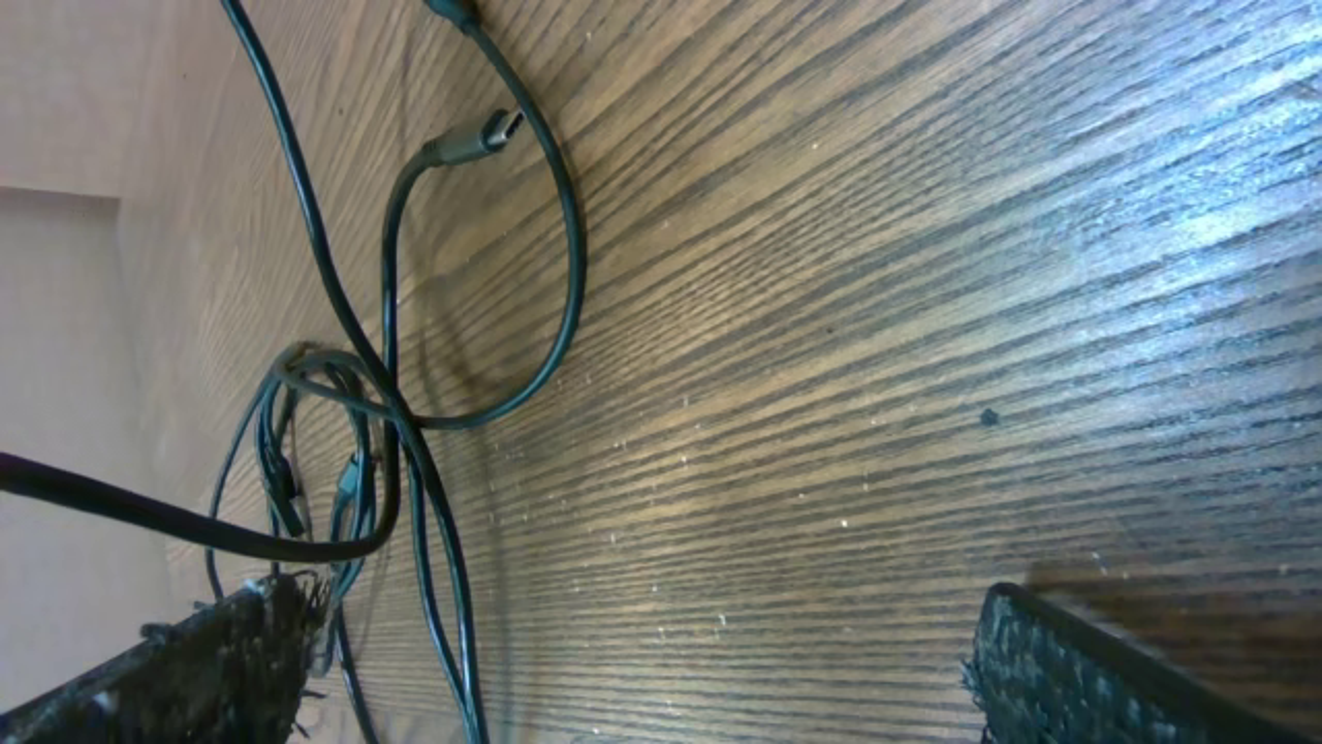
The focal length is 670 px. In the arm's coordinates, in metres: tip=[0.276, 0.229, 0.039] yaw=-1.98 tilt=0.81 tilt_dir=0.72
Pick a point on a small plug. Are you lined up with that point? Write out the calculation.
Small plug: pixel (476, 141)
Going straight down, the gripper lands at: (836, 526)
Gap right in the image ~ -0.128 m
Gap up in the image ~ 0.093 m
Image right, in the arm's axes = (cos(yaw), sin(yaw)) = (cos(-1.98), sin(-1.98)) = (-0.398, -0.917)
Image up, in the arm's axes = (-sin(yaw), cos(yaw)) = (0.917, -0.398)
Move = gap right * image right + gap up * image up = -0.128 * (-0.398, -0.917) + 0.093 * (0.917, -0.398) = (0.136, 0.080) m
Target = tip + move = (0.276, 0.229) + (0.136, 0.080) = (0.412, 0.309) m
Length of the move = sqrt(0.136**2 + 0.080**2) = 0.158 m
Lined up (within 0.02 m)? 0.158 >= 0.02, so no
